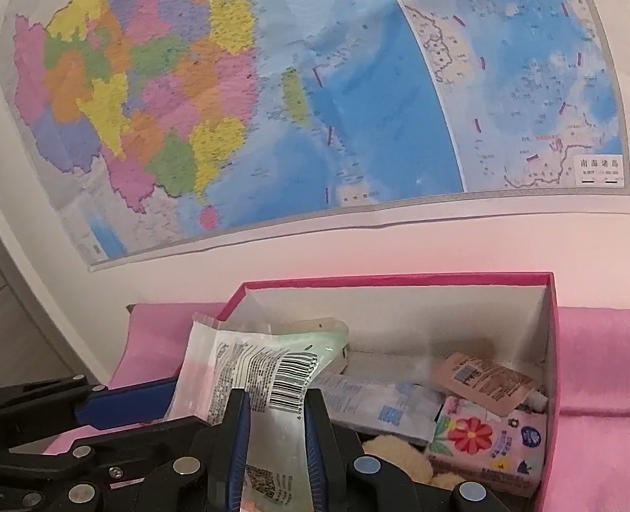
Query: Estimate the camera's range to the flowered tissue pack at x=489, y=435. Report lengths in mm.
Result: 163 mm
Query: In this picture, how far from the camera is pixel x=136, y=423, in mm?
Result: 135 mm
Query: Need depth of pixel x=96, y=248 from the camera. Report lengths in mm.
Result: 601 mm
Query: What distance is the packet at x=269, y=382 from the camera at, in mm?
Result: 121 mm
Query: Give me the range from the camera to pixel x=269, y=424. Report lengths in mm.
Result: 113 mm
